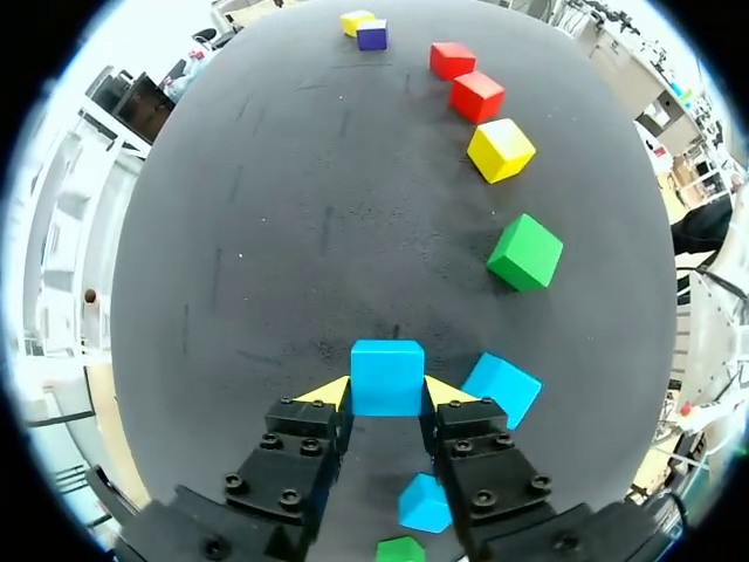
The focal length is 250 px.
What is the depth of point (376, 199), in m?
0.151
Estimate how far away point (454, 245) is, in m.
0.146
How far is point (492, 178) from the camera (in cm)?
14.3
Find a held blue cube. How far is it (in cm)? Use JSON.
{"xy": [385, 376], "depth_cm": 9.7}
